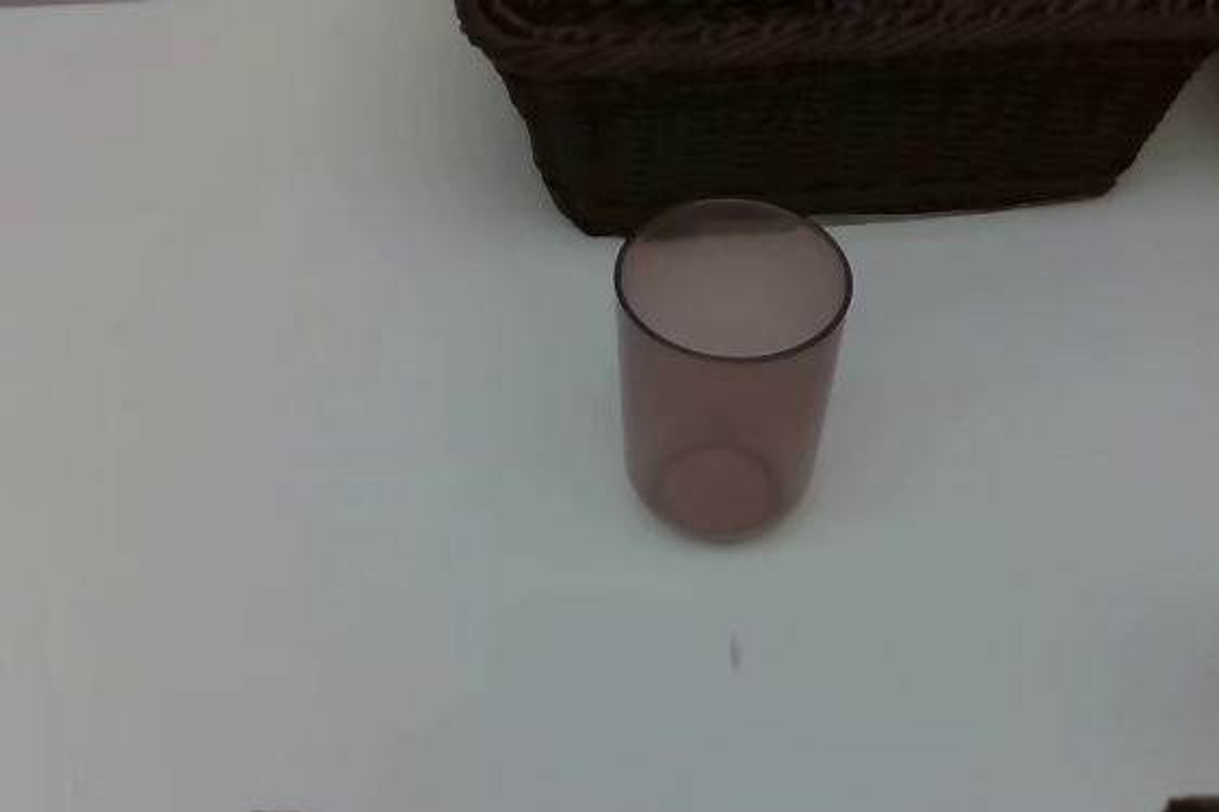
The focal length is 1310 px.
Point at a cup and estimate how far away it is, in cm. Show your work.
Position in the image: (732, 291)
Edge pixels: (733, 200), (733, 538)
Apparent size = 538 − 200 = 338 px
True size ≈ 10.6 cm
Distance from the camera = focal length × true size / apparent size = 1310 × 10.6 / 338 = 41.1 cm
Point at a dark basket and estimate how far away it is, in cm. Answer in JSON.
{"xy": [806, 107], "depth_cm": 47.4}
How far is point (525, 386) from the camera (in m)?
0.474
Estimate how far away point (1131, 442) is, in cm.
47.1
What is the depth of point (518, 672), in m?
0.401
